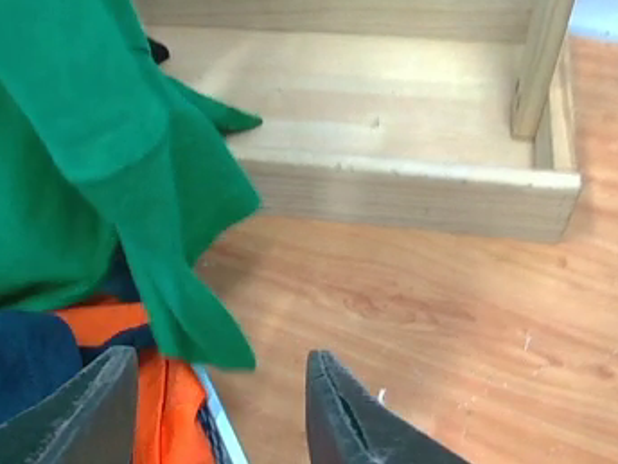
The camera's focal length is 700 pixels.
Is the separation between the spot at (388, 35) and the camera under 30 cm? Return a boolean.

False

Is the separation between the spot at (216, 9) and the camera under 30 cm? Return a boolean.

False

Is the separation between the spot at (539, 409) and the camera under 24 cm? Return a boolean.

False

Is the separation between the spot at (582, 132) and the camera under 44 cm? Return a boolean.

False

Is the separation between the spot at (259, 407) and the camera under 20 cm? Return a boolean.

False

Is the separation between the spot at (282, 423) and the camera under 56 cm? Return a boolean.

True

